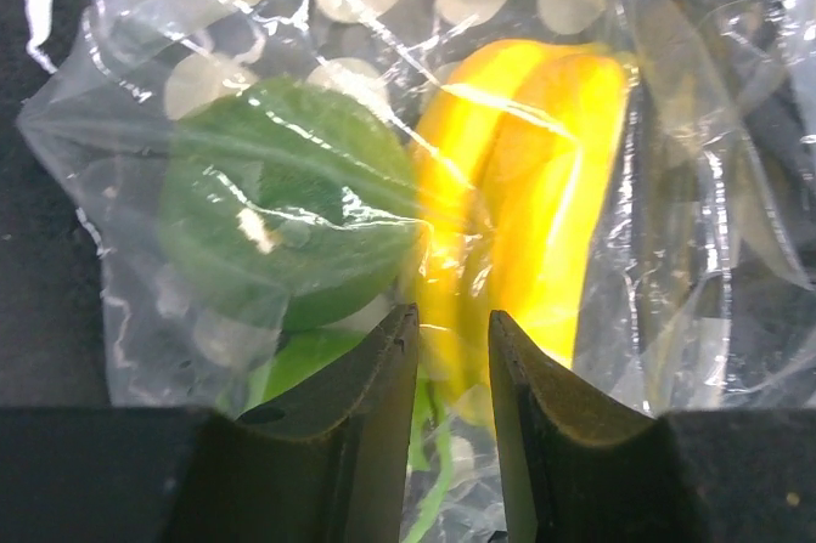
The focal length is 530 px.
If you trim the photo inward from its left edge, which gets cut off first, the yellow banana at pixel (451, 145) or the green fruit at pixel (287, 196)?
the green fruit
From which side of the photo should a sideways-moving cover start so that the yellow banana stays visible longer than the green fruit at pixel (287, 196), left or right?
left
